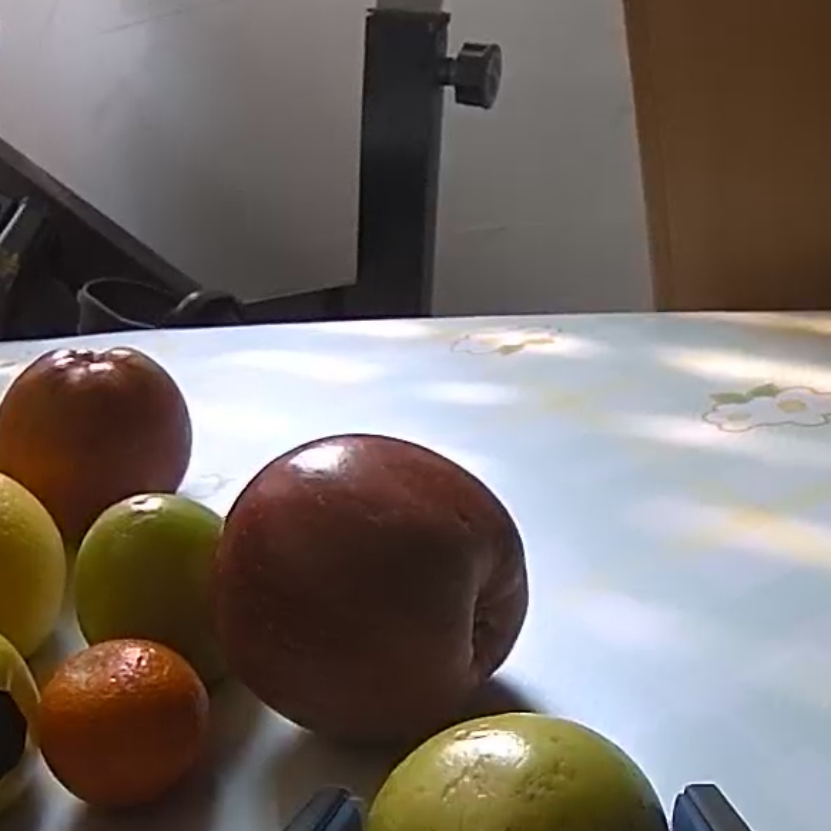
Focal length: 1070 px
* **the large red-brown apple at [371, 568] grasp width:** 0.064 metres
